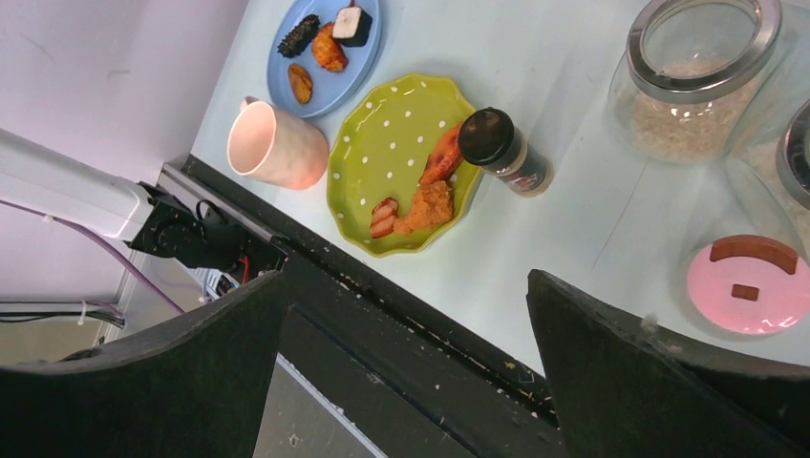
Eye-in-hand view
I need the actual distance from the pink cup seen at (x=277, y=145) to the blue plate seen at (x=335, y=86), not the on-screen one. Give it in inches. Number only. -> 5.1
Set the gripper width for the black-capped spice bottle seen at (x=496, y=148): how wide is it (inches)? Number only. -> 1.4
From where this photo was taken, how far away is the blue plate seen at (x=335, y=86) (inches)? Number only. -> 20.5
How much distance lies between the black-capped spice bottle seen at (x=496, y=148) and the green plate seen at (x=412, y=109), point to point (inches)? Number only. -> 7.6
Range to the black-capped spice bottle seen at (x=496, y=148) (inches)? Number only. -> 10.8
